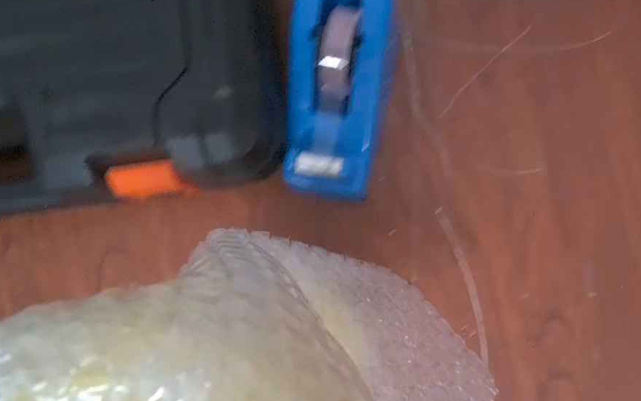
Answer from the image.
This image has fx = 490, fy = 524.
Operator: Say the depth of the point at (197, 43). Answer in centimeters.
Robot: The point at (197, 43) sits about 27 centimeters away.
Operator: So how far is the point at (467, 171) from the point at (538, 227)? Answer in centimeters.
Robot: 6 centimeters or so.
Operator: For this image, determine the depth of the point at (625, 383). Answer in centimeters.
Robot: The camera is 28 centimeters from the point at (625, 383).
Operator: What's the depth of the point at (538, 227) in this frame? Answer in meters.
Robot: The camera is 0.30 meters from the point at (538, 227).
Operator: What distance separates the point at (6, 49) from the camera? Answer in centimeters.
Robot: 28 centimeters from the camera.
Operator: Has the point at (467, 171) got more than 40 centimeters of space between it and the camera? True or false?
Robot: false
